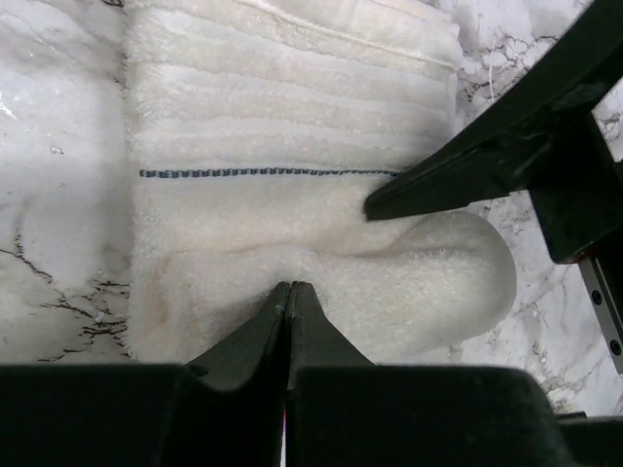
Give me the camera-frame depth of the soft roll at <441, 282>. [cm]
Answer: The depth is 17 centimeters.
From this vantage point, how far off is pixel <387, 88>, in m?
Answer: 0.18 meters.
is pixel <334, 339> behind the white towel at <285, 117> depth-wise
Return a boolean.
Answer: False
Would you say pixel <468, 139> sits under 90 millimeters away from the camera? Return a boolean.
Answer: False
